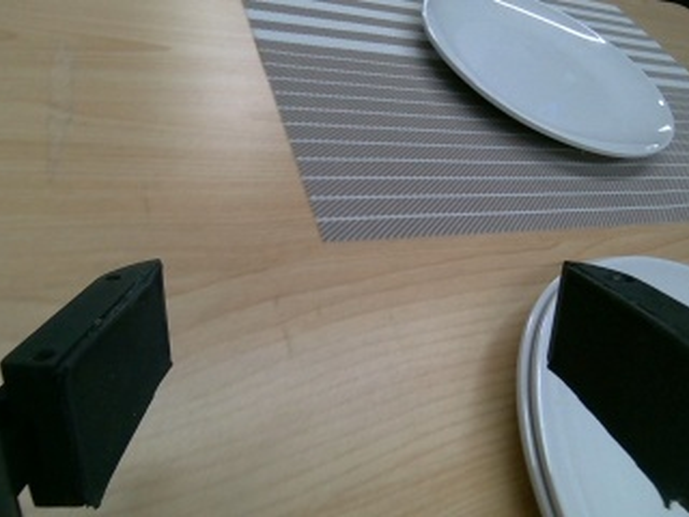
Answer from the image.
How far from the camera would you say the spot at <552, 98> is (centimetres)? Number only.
34.3
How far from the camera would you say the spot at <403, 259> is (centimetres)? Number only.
21.4
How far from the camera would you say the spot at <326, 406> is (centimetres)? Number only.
16.3
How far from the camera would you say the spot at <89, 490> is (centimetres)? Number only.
6.5
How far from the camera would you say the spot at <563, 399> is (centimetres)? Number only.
18.7
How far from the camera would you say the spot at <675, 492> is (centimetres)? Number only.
7.1
